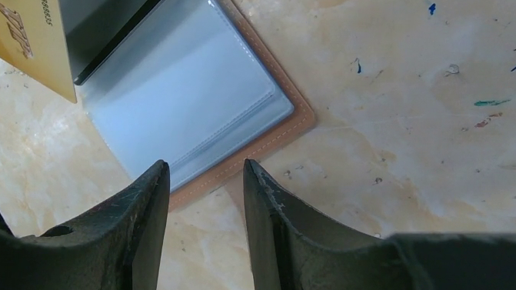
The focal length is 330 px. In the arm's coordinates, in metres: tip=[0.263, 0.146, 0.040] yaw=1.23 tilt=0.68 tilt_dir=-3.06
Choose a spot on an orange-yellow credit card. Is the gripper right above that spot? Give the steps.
Orange-yellow credit card: pixel (16, 12)
Spot straight below the gripper: (216, 154)
Error right in the image ~ -0.069 m
Error up in the image ~ 0.066 m
Image right, in the arm's axes = (cos(yaw), sin(yaw)) = (cos(1.23), sin(1.23)) = (0.334, 0.942)
Image up, in the arm's axes = (-sin(yaw), cos(yaw)) = (-0.942, 0.334)
Move = error right * image right + error up * image up = -0.069 * (0.334, 0.942) + 0.066 * (-0.942, 0.334) = (-0.085, -0.043) m
Target = tip + move = (0.263, 0.146) + (-0.085, -0.043) = (0.178, 0.103) m
Distance to move = sqrt((-0.085)**2 + (-0.043)**2) = 0.095 m
Lined up (within 0.02 m)? 0.095 >= 0.02, so no
